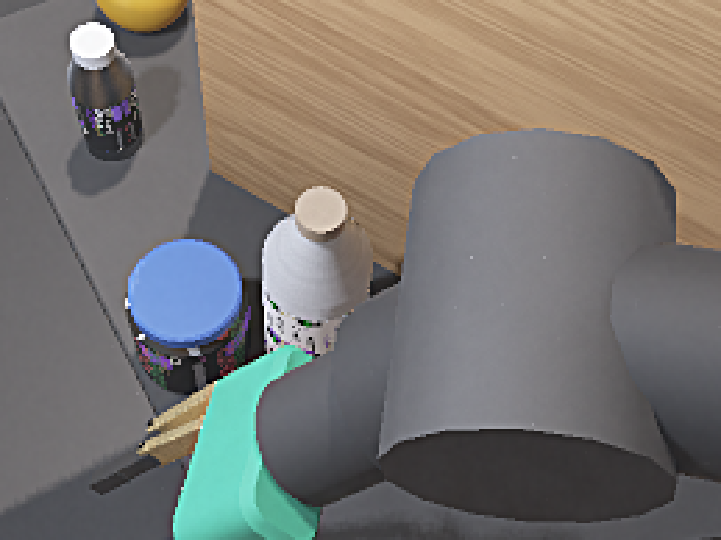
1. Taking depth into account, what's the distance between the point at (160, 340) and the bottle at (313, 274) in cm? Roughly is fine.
12 cm
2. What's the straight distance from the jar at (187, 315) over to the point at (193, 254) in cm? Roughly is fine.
4 cm
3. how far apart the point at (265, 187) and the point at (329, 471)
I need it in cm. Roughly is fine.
44 cm
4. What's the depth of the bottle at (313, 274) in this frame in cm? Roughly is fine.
70 cm
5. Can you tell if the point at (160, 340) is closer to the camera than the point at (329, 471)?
no
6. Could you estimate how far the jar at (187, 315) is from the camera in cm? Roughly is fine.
76 cm
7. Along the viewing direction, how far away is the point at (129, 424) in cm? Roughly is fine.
168 cm
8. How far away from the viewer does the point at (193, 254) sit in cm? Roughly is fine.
78 cm
